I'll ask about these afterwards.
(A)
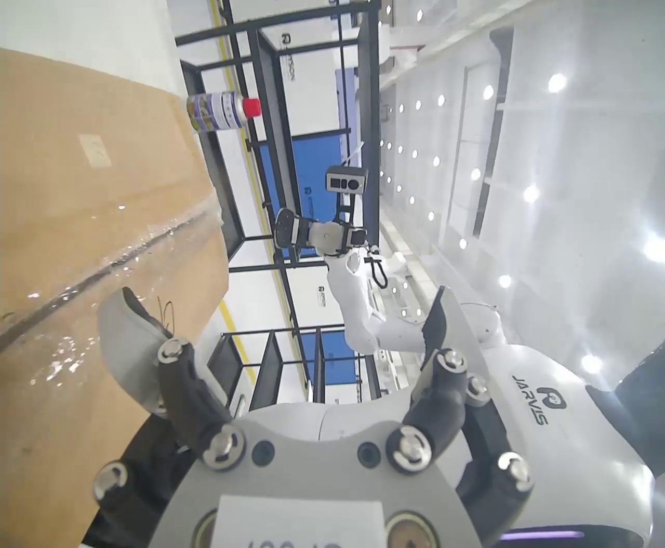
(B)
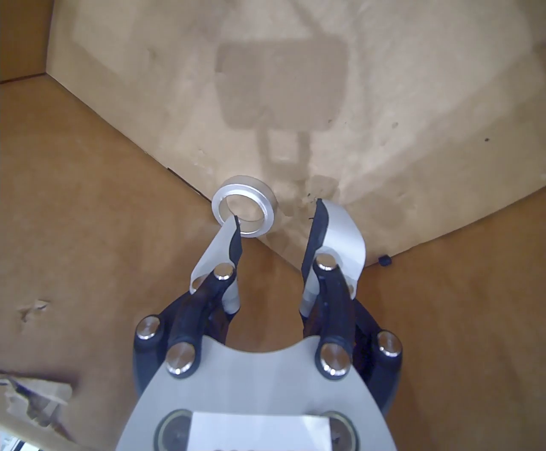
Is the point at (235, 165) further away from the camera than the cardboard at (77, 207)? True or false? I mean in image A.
true
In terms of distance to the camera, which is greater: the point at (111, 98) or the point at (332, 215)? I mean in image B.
the point at (111, 98)
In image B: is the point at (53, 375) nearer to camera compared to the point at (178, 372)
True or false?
false
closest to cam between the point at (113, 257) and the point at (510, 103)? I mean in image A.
the point at (113, 257)
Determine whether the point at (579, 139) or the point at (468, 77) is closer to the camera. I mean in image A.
the point at (579, 139)
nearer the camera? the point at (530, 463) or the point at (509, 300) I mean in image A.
the point at (530, 463)
